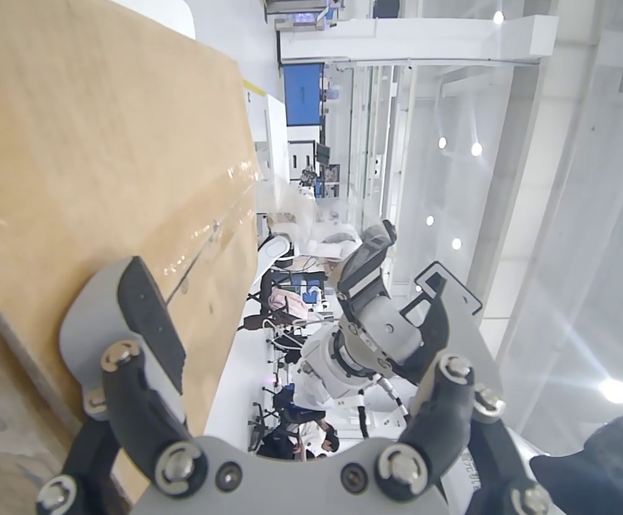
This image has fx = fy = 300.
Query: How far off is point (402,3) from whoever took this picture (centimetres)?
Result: about 667.3cm
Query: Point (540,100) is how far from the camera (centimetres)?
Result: about 627.6cm
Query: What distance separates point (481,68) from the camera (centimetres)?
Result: about 714.7cm
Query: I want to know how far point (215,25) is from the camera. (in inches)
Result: about 108.1in
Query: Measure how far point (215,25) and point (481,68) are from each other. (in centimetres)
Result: about 697.6cm
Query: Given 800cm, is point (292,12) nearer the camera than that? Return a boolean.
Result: true
